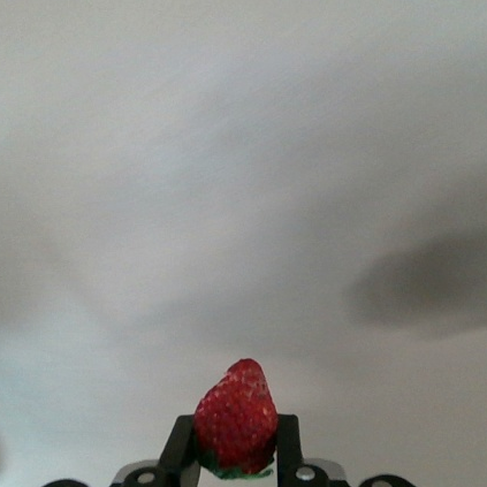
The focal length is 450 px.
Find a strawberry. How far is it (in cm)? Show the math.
Position in the image: (236, 418)
Opposite edges: (235, 363), (235, 477)
Size in the image = 477 − 363 = 114 px
Actual size ≈ 3.8 cm
Distance from the camera = focal length × actual size / size in the image = 450 × 3.8 / 114 = 15.0 cm
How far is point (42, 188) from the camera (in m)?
0.24
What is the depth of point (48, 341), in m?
0.32
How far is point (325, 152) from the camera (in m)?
0.17
